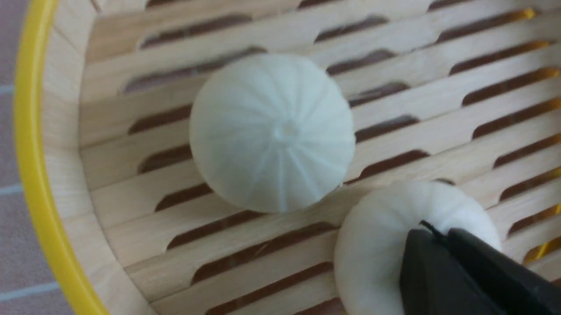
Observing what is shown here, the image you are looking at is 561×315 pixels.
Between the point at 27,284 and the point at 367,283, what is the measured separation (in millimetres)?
123

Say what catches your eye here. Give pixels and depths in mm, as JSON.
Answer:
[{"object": "basket", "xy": [30, 131], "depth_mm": 94}]

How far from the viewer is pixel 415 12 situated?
16.0 cm

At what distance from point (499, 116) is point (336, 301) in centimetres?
9.9

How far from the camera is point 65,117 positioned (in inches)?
4.67

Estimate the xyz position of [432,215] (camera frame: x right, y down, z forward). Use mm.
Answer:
(47, 16, 123)

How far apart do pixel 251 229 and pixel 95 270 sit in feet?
0.163

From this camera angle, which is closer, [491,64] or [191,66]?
[191,66]

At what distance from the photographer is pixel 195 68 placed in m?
0.141

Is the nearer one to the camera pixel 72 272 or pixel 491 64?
pixel 72 272

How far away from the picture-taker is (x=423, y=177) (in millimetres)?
152

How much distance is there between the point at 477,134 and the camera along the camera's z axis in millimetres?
162

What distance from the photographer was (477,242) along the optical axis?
105 mm

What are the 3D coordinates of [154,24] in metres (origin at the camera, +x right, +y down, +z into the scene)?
(-0.045, -0.049, 0.140)

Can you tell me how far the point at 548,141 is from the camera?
0.545 feet

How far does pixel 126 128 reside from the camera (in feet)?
0.438

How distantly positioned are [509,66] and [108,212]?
0.538 ft

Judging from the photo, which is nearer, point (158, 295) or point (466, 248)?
point (466, 248)
